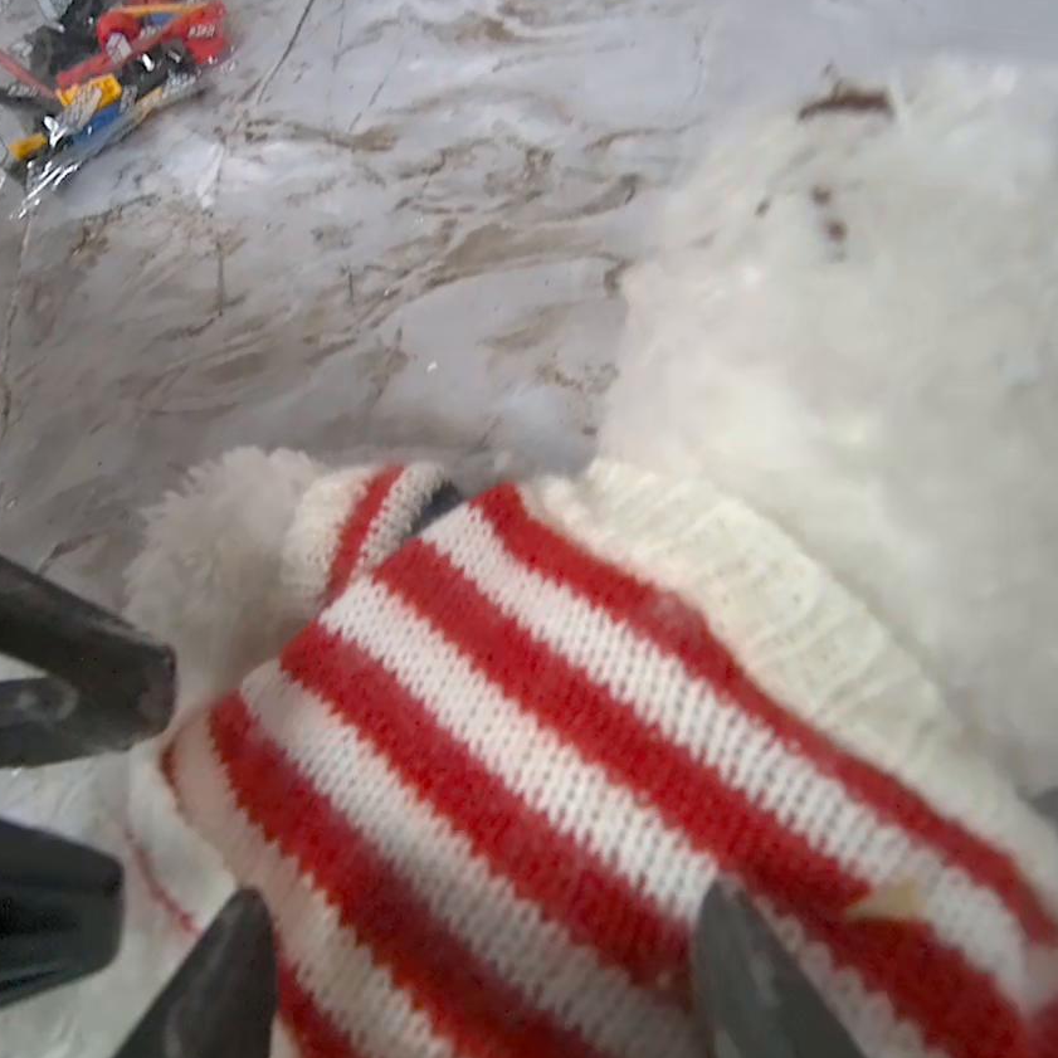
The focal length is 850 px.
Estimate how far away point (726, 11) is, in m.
0.29
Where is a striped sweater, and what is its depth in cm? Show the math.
Position in the image: (584, 705)
Opposite edges: (127, 837), (1056, 837)
Apparent size = 1056 - 127 = 929 px
Actual size: about 12.1 cm
Distance from the camera = focal length * actual size / apparent size = 850 * 12.1 / 929 = 11.1 cm
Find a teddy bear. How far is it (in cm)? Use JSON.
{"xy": [1053, 443], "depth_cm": 10.3}
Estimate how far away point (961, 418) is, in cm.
10.4
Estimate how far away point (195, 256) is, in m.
0.32
